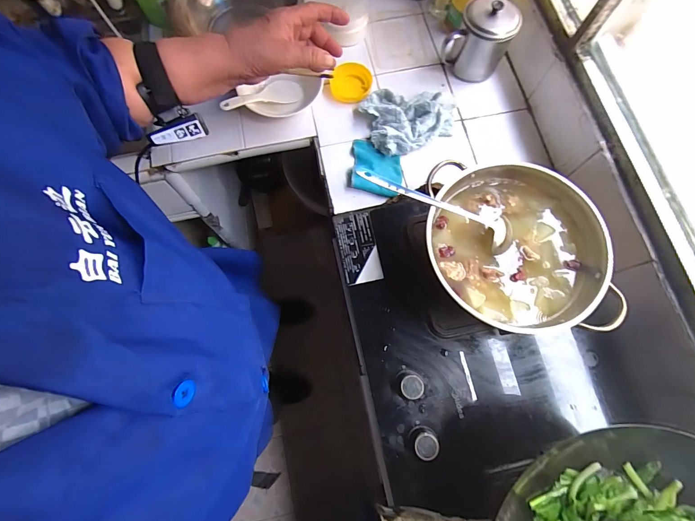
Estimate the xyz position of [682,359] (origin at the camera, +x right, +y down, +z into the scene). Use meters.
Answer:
(0.482, 0.143, 0.479)

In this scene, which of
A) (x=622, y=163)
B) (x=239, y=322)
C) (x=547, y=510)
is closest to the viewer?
(x=239, y=322)

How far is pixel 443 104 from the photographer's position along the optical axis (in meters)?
0.636

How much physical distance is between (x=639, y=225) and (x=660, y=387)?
25.0 cm

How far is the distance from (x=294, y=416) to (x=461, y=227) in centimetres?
96.8

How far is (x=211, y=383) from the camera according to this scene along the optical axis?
0.269 m

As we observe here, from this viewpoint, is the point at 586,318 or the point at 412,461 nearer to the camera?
the point at 586,318

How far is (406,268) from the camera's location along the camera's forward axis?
0.610 m

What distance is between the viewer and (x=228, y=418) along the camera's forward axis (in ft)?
0.946

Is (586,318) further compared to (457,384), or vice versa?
(457,384)

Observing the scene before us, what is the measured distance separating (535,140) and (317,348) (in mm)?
920

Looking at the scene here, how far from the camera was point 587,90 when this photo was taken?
553mm

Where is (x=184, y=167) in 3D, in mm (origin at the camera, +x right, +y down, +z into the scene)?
(-323, -184, 657)

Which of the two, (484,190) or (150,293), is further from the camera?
(484,190)

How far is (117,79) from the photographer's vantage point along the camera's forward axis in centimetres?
34.2

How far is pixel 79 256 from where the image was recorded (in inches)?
8.25

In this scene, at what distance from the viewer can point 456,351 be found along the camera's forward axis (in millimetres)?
578

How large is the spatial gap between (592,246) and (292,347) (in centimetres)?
96.2

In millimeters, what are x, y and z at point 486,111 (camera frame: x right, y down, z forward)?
(285, -304, 682)

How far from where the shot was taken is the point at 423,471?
552mm

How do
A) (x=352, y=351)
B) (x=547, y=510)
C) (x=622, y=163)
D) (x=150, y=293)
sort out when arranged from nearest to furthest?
(x=150, y=293), (x=547, y=510), (x=622, y=163), (x=352, y=351)

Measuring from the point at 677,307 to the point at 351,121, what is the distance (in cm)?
61.8

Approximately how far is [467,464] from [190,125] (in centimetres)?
65.0
